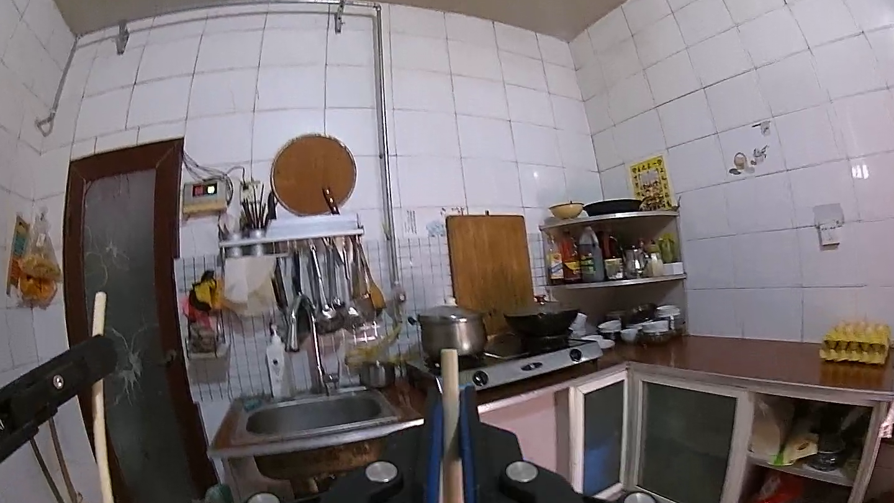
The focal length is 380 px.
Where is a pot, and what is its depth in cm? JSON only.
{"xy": [445, 325], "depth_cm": 131.9}
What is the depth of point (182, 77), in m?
1.233
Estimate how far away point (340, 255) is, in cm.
150.6
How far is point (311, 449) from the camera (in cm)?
100.4
